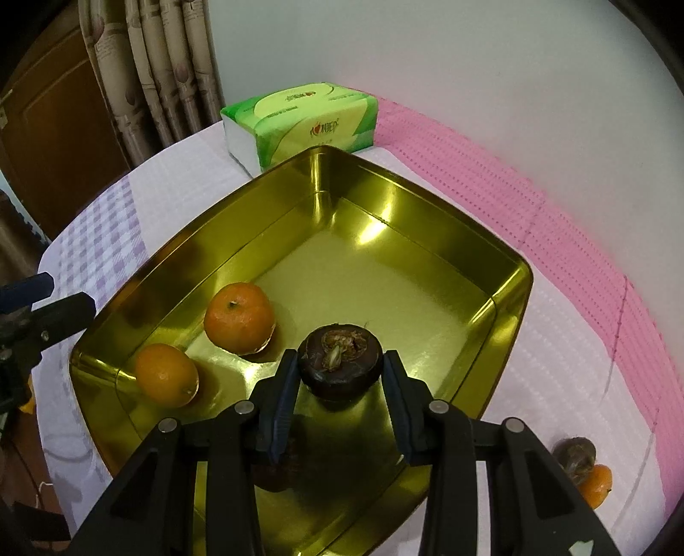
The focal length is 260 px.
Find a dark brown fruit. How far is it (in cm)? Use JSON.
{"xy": [340, 358], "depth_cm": 10.6}
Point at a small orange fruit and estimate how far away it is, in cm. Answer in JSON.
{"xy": [167, 377], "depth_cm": 11.1}
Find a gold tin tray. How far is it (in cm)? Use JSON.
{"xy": [338, 238], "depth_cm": 19.1}
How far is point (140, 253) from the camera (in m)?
0.180
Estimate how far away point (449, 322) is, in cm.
16.1
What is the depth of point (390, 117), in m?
0.308
